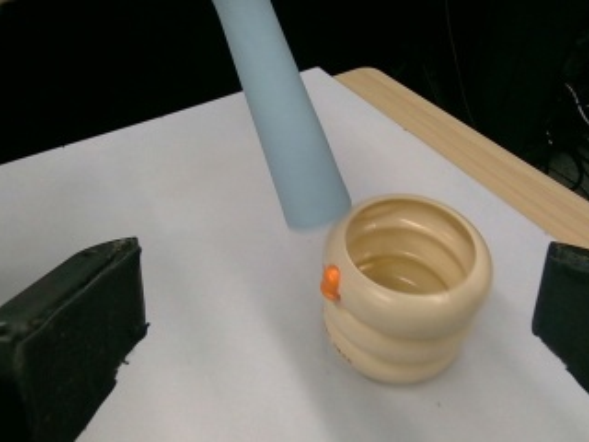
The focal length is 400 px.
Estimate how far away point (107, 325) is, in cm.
7.4
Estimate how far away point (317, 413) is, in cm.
27.0
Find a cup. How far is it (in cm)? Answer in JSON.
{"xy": [407, 266], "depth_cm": 27.8}
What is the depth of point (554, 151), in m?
1.426
